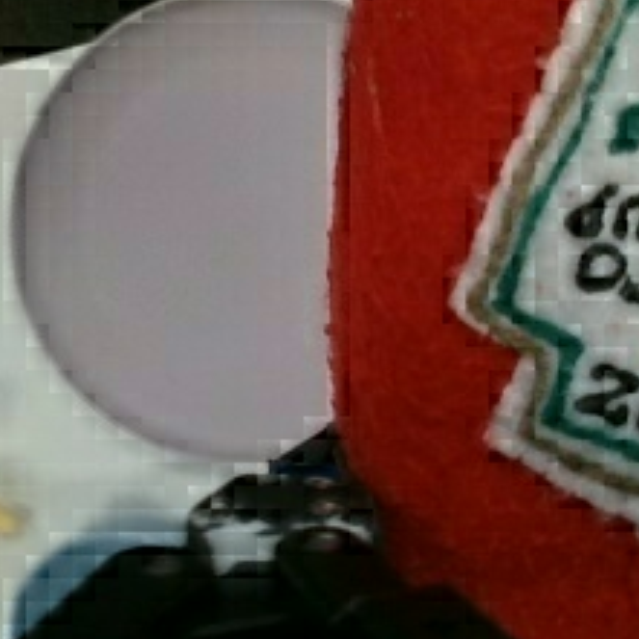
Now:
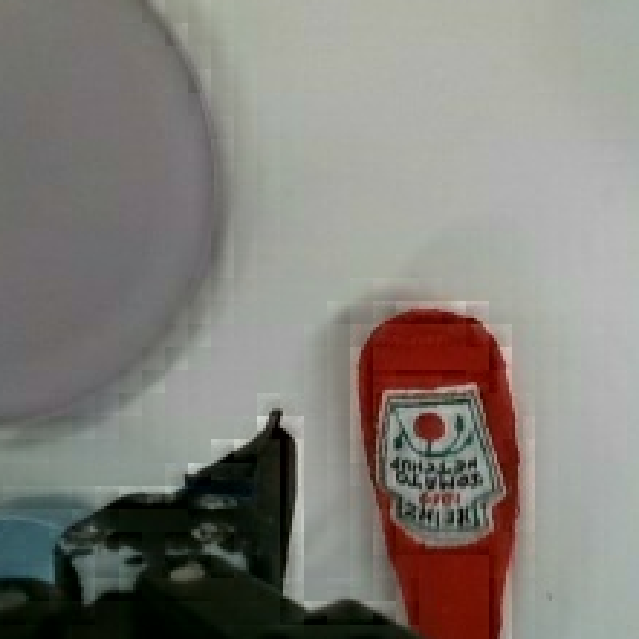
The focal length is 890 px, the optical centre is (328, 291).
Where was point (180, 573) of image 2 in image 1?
on the gripper
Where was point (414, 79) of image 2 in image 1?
out of view
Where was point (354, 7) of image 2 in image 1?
out of view
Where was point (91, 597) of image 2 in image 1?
on the gripper
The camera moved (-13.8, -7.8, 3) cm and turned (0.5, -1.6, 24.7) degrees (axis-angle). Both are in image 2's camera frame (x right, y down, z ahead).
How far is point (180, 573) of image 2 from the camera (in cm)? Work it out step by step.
In image 1: it moves with the camera, so can't triangulate
Depth ≈ 9.8 cm
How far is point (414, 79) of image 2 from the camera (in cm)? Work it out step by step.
In image 1: out of view, so can't triangulate
Depth ≈ 41.5 cm
